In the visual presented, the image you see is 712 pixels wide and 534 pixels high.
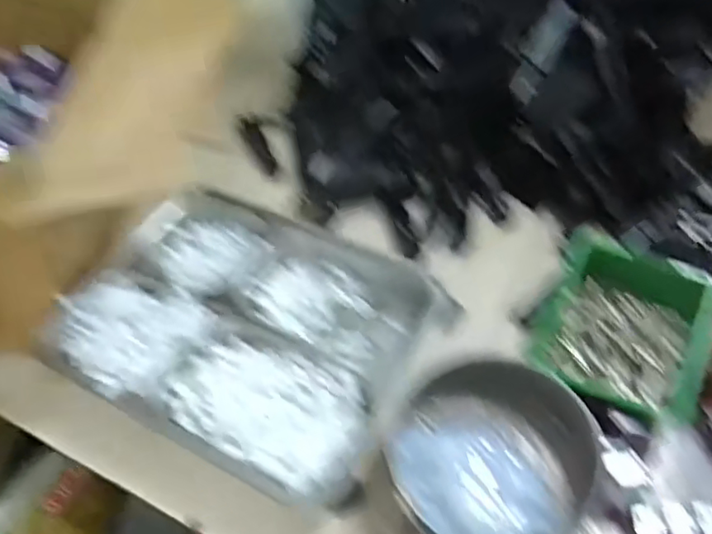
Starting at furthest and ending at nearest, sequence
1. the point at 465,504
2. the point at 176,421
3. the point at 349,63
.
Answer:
the point at 349,63
the point at 176,421
the point at 465,504

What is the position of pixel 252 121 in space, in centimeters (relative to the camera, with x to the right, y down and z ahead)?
(-12.4, -17.4, 72.3)

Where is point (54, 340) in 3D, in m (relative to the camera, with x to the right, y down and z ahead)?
(-0.240, 0.059, 0.481)

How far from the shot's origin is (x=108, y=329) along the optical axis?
496mm

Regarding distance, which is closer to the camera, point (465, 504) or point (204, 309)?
point (465, 504)

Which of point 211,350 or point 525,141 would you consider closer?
point 211,350

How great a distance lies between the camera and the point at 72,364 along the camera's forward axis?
0.473m

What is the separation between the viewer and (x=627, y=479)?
1.351 ft

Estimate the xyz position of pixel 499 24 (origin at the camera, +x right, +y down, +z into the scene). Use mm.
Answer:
(143, -241, 604)

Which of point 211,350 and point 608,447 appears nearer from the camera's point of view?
point 608,447

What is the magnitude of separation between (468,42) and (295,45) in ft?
0.682

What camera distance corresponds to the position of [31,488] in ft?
3.233

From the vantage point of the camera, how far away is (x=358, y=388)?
0.445 meters

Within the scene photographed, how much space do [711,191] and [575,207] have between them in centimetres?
13.0

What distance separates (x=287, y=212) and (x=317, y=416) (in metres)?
0.242

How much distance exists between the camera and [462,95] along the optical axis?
0.627m

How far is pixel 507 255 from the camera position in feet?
1.899

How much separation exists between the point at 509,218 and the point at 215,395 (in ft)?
1.075

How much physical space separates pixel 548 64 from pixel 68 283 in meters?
0.491

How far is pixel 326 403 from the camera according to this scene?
0.449 m

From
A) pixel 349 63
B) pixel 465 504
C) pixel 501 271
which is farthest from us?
pixel 349 63

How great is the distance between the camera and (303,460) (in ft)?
1.396

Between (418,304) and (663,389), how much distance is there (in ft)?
0.634
